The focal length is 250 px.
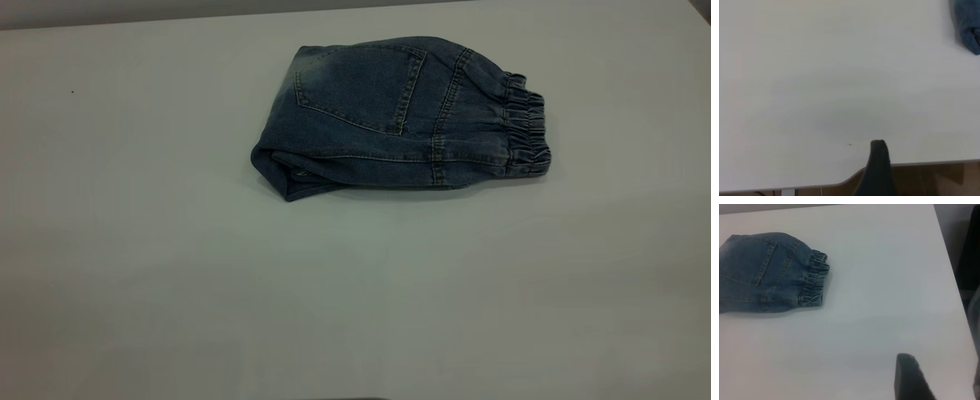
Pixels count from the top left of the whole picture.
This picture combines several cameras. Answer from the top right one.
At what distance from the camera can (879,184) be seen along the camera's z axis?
0.088m

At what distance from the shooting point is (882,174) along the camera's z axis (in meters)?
0.094

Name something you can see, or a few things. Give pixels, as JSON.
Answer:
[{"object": "pants", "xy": [968, 25]}]
